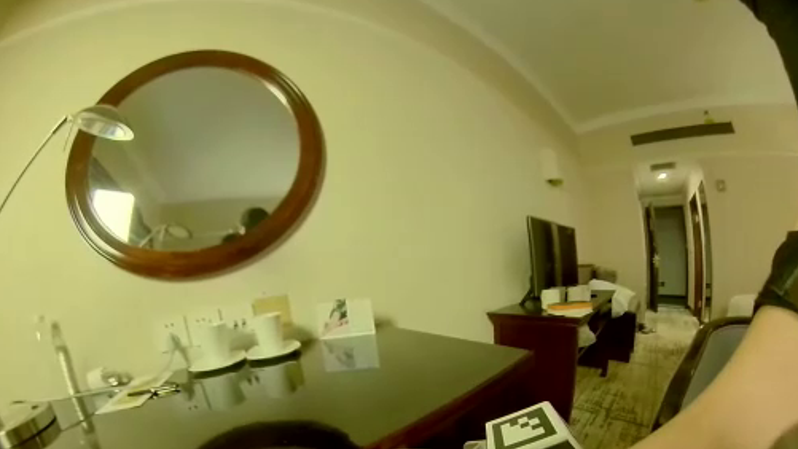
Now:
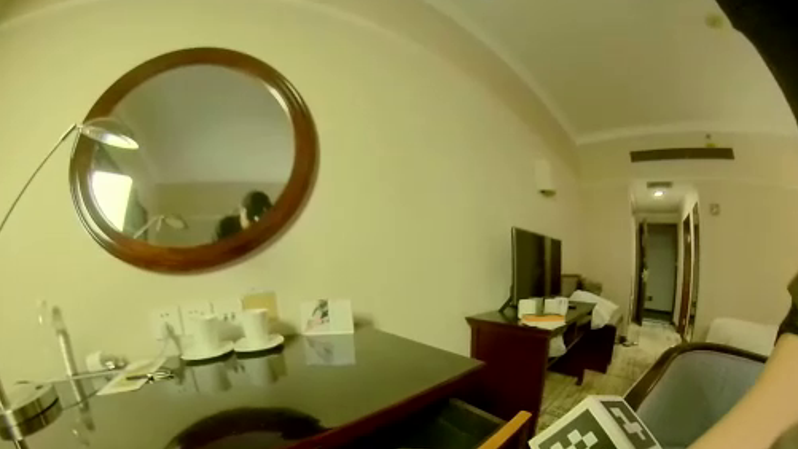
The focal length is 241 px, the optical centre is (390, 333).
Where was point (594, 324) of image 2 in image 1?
[615, 311]
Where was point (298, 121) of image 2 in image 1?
[301, 117]
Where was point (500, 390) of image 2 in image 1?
[529, 387]
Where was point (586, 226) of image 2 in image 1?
[595, 215]
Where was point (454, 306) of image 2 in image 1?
[474, 302]
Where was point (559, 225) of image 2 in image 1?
[569, 214]
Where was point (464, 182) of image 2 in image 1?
[473, 173]
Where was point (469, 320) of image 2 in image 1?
[490, 316]
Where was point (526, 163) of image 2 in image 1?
[531, 153]
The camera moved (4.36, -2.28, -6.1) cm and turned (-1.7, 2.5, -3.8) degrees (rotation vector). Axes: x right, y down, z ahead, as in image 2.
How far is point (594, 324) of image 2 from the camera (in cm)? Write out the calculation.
In image 1: (615, 311)
Lens distortion: too large to triangulate
Depth by eye ≈ 173.9 cm
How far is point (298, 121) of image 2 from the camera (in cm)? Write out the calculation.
In image 1: (301, 117)
Lens distortion: too large to triangulate
Depth by eye ≈ 64.3 cm
